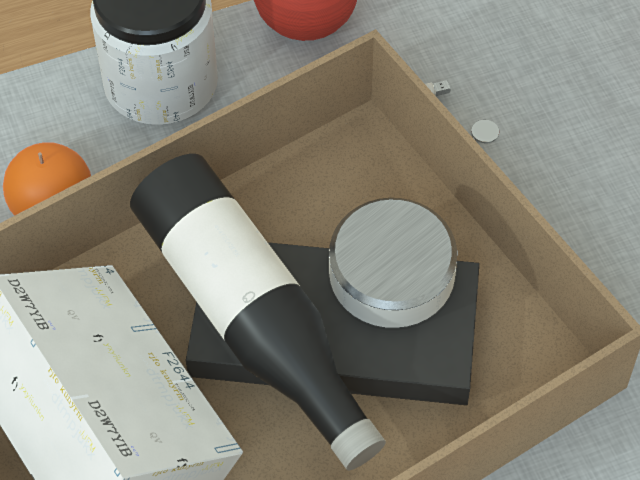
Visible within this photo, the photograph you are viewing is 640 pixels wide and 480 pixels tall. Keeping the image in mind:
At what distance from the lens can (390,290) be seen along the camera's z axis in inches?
41.61

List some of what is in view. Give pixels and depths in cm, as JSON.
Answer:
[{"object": "can", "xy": [392, 262], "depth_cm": 106.7}]

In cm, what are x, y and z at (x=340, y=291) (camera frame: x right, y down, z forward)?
(1.4, 3.4, 107.2)

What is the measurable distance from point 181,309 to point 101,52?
19.7 cm

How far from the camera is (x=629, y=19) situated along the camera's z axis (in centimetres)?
126.6

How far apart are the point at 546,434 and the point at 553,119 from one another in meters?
0.265

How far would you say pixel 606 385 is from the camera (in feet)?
3.477

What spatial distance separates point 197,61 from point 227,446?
1.005ft

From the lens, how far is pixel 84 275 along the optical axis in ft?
3.459

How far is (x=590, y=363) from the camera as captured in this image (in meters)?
1.014

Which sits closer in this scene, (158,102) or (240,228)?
(240,228)

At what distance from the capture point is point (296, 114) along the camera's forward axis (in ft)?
3.852

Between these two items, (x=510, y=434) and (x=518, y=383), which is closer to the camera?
(x=510, y=434)

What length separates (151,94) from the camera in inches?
46.20

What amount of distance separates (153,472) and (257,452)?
0.410 ft

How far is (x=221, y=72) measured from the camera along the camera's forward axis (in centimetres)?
123.8

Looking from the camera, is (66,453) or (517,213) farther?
(517,213)

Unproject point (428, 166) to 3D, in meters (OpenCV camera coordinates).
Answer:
(0.079, -0.054, 1.185)
